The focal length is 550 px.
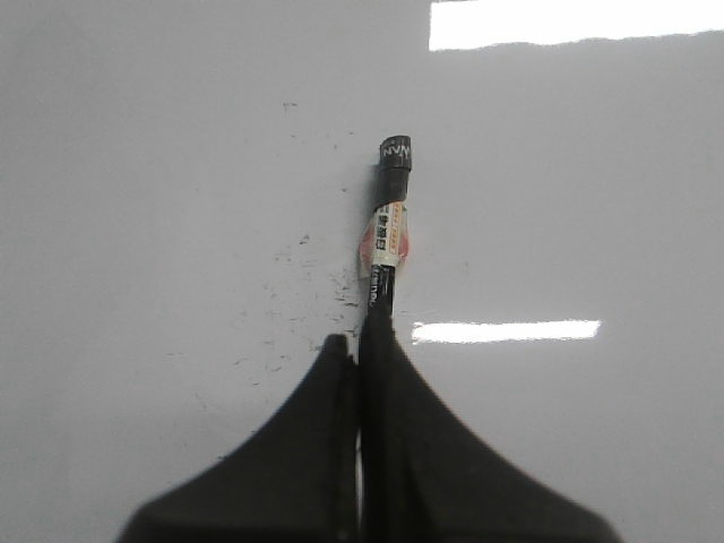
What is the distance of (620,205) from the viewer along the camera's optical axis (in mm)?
346

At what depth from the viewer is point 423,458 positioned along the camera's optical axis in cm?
7.1

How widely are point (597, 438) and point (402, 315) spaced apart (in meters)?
0.130

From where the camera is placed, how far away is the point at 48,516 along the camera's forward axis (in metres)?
0.315

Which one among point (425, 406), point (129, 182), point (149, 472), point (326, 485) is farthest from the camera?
point (129, 182)

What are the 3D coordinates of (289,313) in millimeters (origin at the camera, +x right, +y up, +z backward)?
(-45, -41, -338)

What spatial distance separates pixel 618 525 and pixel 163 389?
0.267 metres

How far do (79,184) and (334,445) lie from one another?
0.340m

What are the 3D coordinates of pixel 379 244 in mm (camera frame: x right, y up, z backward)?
(10, 1, -320)

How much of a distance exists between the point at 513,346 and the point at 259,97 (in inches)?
8.90

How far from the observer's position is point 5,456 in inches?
12.71

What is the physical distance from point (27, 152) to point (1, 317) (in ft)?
0.352

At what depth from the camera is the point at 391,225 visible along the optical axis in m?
0.322

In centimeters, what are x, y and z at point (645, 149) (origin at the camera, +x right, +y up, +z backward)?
(17.8, 6.1, -35.3)

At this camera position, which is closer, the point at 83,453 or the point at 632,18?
the point at 83,453

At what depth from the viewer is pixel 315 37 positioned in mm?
375

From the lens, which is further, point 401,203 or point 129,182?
point 129,182

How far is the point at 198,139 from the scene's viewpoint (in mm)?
363

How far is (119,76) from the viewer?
37.4 centimetres

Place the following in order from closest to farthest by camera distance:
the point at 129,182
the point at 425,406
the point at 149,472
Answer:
the point at 425,406
the point at 149,472
the point at 129,182

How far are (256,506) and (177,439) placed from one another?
0.294m

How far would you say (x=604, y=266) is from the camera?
0.339m
